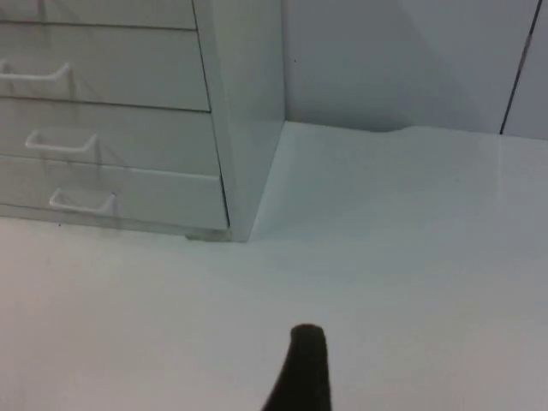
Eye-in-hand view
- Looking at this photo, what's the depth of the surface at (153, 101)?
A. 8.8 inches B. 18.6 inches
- B. 18.6 inches
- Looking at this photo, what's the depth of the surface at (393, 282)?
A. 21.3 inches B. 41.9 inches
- A. 21.3 inches
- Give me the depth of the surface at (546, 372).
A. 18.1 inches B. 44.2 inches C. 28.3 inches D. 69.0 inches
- A. 18.1 inches
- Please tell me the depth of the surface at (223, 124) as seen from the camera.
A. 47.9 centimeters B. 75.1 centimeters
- A. 47.9 centimeters
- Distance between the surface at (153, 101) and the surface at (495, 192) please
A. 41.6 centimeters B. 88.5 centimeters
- A. 41.6 centimeters
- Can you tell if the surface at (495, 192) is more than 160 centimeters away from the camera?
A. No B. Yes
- A. No
